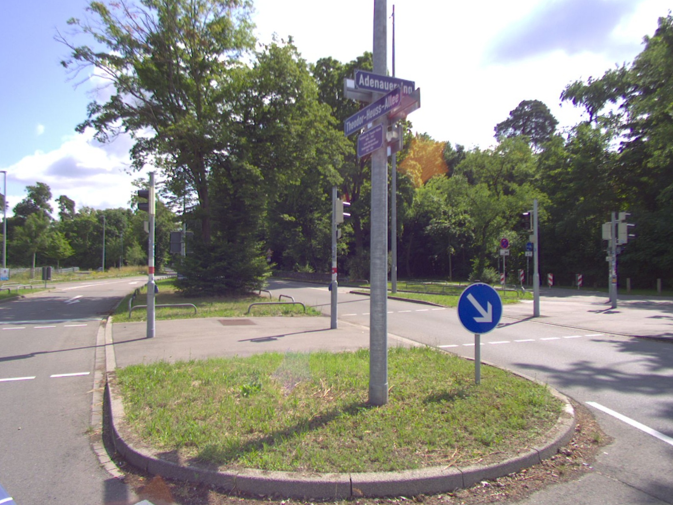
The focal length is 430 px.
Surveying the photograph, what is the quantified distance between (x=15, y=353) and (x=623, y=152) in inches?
1680

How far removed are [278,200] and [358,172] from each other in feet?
56.6

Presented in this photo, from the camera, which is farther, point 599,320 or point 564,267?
point 564,267

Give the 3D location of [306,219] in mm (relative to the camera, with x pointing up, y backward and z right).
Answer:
(3417, -44758, -3263)

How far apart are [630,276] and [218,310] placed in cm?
2883

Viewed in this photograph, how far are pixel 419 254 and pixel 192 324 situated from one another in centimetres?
4354

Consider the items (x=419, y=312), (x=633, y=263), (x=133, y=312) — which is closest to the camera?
(x=133, y=312)

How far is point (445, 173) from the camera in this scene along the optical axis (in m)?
52.4

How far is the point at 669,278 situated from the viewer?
29867 millimetres

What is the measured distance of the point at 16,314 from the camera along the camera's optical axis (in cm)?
1400

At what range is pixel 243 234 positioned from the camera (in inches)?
791

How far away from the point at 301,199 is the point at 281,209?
30.0 feet

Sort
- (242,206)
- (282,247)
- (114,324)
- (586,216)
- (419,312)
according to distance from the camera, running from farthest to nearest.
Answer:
(282,247), (586,216), (242,206), (419,312), (114,324)

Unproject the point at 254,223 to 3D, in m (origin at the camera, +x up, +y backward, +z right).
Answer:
(1.27, -19.26, -3.74)

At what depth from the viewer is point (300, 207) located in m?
45.1

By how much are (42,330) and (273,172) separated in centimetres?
1256

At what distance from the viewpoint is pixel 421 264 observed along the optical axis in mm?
59853

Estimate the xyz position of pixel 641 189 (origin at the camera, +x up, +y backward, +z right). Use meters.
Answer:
(5.16, -37.96, 25.60)

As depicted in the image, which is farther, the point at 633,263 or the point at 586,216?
the point at 586,216

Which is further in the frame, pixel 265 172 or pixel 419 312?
pixel 265 172

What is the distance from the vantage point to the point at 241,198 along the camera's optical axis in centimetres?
1703

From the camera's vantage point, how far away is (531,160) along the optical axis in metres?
33.3

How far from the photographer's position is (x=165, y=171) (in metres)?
22.8
